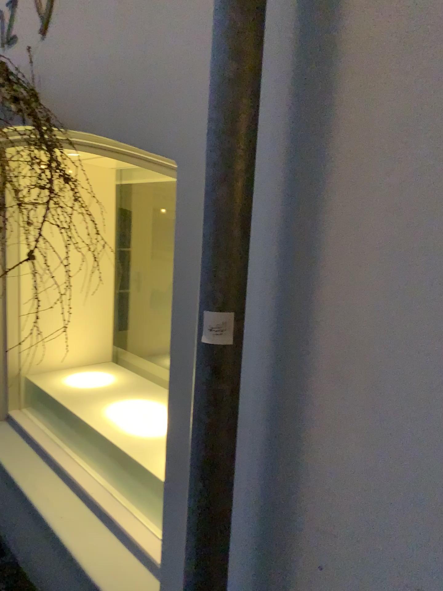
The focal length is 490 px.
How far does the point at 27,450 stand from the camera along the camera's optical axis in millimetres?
2072

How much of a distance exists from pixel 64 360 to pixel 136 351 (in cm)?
37

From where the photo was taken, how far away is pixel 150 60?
111 cm

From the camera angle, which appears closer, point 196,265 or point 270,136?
point 270,136

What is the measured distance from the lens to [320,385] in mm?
776

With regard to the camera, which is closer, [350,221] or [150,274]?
[350,221]

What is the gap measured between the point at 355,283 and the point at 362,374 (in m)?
0.13

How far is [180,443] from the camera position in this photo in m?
1.07

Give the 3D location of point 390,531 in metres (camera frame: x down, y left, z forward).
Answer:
(0.34, -0.24, 0.69)

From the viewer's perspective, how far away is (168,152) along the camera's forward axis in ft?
3.59

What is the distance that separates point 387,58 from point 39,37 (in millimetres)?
1407

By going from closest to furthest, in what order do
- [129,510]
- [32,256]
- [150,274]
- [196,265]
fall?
1. [196,265]
2. [32,256]
3. [129,510]
4. [150,274]

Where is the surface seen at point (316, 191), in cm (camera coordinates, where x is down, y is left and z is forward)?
(-15, -15, 77)

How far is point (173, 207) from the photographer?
3.43ft

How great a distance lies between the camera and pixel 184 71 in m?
1.01

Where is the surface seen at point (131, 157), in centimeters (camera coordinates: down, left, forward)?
(-37, 25, 139)

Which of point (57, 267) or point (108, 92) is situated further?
point (57, 267)

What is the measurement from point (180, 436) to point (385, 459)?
506mm

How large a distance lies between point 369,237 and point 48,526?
157 cm

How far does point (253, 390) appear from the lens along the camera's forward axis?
2.94 feet

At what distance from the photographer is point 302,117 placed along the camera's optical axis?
79 cm

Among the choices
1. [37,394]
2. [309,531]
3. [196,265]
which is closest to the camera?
[309,531]

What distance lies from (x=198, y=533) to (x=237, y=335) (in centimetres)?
33
